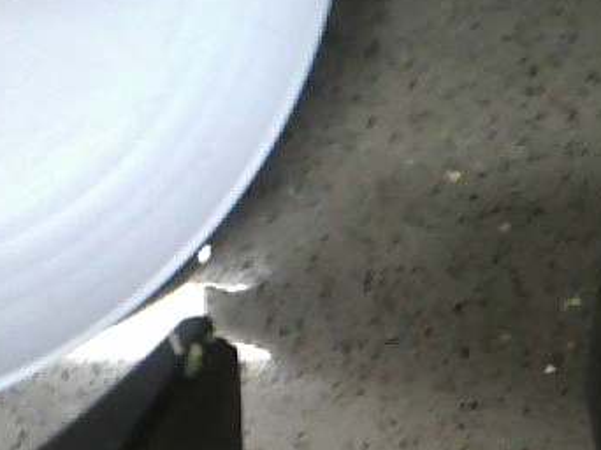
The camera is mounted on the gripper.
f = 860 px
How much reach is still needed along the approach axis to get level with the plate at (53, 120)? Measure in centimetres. 10.5 centimetres
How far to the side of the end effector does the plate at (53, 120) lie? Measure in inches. 3.5 inches to the left
